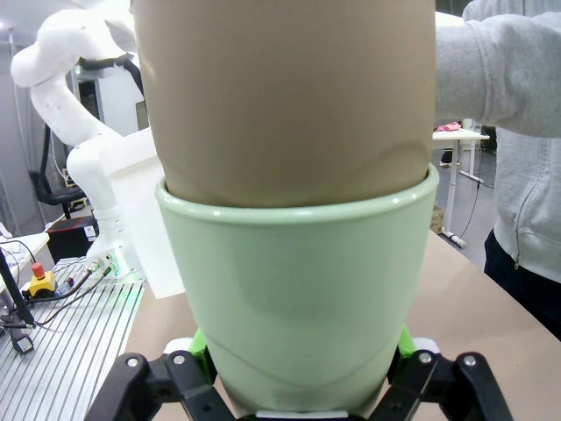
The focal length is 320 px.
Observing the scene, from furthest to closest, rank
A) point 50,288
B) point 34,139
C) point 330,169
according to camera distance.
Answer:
1. point 34,139
2. point 50,288
3. point 330,169

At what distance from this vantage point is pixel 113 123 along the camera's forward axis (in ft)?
11.26

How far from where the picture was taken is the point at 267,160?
2.30 inches

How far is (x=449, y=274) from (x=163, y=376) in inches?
20.94

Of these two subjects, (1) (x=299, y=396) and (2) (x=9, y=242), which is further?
(2) (x=9, y=242)

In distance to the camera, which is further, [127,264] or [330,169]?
[127,264]

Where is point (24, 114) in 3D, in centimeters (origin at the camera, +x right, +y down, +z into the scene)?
(-340.1, -139.3, 301.2)

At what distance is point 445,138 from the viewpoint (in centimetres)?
179.3

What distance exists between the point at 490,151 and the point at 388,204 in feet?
19.09

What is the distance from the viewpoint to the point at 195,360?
9.7cm

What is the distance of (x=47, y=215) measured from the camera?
134.26 inches

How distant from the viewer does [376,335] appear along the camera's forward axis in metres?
0.08

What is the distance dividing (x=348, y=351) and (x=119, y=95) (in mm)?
4092

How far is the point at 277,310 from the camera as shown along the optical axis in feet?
0.23

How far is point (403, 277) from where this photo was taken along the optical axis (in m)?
0.07

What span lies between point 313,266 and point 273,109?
0.03m

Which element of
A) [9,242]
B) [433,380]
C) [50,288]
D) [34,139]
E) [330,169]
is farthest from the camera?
[34,139]

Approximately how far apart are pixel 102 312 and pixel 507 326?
86.8 centimetres

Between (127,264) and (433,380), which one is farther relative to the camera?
(127,264)

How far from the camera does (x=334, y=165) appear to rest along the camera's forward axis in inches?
2.32

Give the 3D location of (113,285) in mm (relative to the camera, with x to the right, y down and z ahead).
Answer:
(-488, 191, 818)

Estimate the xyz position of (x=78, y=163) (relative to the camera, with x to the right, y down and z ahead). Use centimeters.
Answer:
(-50.6, -14.0, 66.8)

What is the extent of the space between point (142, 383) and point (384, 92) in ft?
0.34
